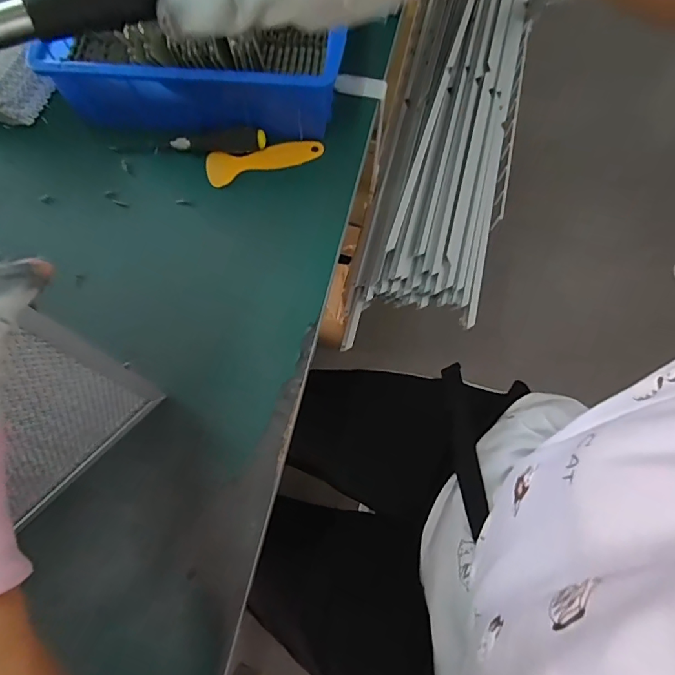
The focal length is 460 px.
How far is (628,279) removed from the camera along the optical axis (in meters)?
1.33

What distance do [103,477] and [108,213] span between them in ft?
0.88

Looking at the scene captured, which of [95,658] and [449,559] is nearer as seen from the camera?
[95,658]

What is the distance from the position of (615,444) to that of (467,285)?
0.38m

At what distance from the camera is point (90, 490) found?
0.37 metres

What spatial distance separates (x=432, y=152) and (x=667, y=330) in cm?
109.2

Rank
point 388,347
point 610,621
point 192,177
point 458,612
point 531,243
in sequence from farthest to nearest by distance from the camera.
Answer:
1. point 531,243
2. point 388,347
3. point 192,177
4. point 458,612
5. point 610,621

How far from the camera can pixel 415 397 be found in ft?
1.91

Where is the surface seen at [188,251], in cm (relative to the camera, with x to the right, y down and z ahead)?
(-15.7, -9.1, 48.3)

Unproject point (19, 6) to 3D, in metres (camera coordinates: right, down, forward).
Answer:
(-0.102, -0.105, 0.145)

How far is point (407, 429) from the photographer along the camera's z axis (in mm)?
568

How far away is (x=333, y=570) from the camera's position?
1.756 ft

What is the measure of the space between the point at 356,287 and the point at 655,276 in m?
1.08

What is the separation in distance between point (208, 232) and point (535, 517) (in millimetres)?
394

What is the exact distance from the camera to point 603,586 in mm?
211

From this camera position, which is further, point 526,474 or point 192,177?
point 192,177

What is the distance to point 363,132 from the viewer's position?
0.52m

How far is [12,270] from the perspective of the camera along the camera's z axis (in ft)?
0.66

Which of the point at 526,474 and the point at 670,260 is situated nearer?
the point at 526,474

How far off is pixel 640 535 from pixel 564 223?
4.127ft

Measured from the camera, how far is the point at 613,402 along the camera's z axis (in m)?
0.32

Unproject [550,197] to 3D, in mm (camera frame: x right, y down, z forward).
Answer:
(576, -380, 1273)

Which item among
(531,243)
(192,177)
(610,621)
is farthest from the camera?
(531,243)
